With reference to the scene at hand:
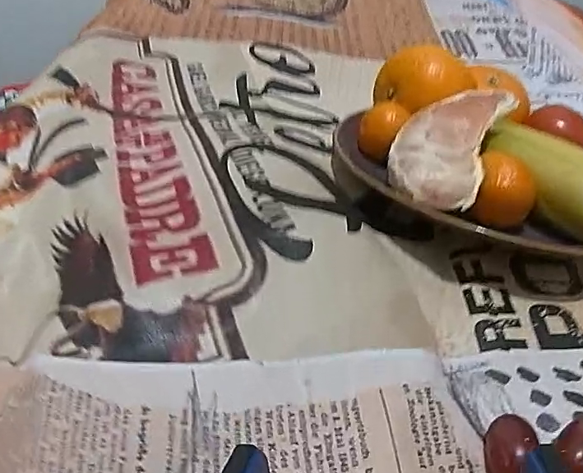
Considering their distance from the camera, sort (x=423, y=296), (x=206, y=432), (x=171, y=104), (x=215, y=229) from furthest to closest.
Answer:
(x=171, y=104) → (x=215, y=229) → (x=423, y=296) → (x=206, y=432)

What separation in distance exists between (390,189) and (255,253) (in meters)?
0.067

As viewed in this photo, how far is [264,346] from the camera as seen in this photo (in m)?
0.196

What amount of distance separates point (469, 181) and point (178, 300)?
5.28 inches

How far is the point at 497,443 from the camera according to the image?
152 millimetres

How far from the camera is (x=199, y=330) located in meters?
0.201

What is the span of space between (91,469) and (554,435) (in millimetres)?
173

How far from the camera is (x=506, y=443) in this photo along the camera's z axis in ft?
0.496

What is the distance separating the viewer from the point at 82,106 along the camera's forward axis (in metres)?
0.327

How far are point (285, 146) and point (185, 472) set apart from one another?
0.201 metres

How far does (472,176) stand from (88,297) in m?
0.176

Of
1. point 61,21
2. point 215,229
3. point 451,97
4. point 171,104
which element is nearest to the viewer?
point 215,229

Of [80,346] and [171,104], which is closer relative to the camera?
[80,346]

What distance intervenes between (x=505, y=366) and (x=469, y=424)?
1.29 inches

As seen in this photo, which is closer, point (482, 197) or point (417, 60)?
point (482, 197)

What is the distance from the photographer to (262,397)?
0.583 feet

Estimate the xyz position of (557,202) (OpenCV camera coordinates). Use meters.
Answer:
(0.126, -0.020, 0.219)

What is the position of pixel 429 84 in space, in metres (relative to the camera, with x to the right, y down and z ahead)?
(0.075, -0.090, 0.276)

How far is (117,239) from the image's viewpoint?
23.1cm

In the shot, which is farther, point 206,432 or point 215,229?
point 215,229

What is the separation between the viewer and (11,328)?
199mm

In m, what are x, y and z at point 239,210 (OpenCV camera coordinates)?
(-0.026, -0.013, 0.248)

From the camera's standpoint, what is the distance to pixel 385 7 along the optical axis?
511 mm
